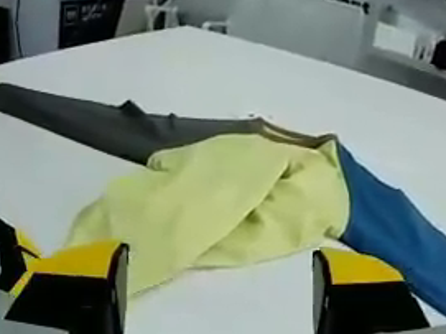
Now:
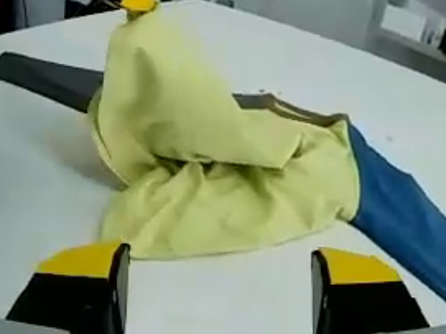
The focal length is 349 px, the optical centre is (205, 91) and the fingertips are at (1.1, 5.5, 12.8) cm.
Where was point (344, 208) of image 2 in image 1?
[333, 225]
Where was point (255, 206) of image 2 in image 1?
[243, 226]
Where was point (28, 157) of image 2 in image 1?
[24, 183]
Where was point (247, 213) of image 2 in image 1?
[235, 233]
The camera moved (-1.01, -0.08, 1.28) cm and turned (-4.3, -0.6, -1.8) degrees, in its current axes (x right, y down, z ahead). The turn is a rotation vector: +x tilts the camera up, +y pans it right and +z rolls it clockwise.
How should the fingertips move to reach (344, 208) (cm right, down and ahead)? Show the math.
Match in image 1: (333, 225)
Lens distortion: too large to triangulate
Depth by eye: about 31.7 cm
Right of the camera: about 14.0 cm
Down from the camera: about 11.7 cm
From the fingertips = (right, down, depth) - fingertips = (14.0, 11.7, 31.7) - (1.1, 5.5, 12.8) = (12.9, 6.2, 18.9) cm
Between the fingers? no
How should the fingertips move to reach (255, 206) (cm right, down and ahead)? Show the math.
Match in image 1: (243, 226)
Lens distortion: too large to triangulate
Depth by eye: about 30.8 cm
Right of the camera: about 4.7 cm
Down from the camera: about 10.6 cm
From the fingertips = (right, down, depth) - fingertips = (4.7, 10.6, 30.8) - (1.1, 5.5, 12.8) = (3.6, 5.1, 18.0) cm
Between the fingers? no
